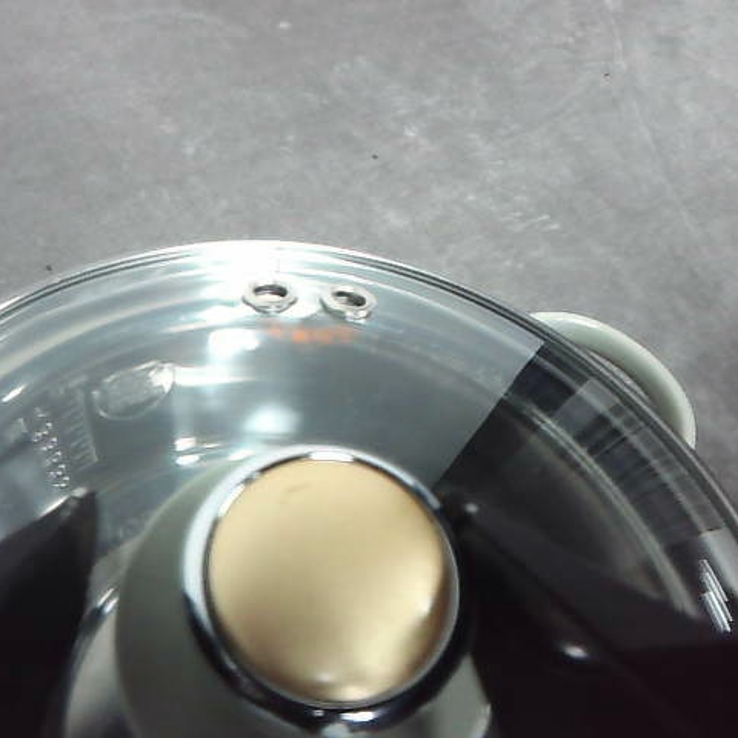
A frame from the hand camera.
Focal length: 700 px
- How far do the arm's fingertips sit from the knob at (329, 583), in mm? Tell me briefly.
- Around 27 mm to the knob at (329, 583).
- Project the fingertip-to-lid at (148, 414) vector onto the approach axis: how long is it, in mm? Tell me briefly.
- About 78 mm along the axis.
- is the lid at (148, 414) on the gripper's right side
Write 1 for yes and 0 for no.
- 0
